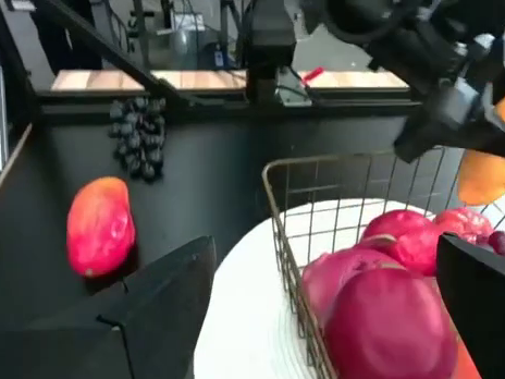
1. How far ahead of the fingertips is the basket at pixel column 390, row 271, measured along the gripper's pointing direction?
Approx. 3.4 in
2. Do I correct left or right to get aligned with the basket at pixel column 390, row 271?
Right
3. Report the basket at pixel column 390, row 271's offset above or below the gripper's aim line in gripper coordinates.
Down: 2.4 in
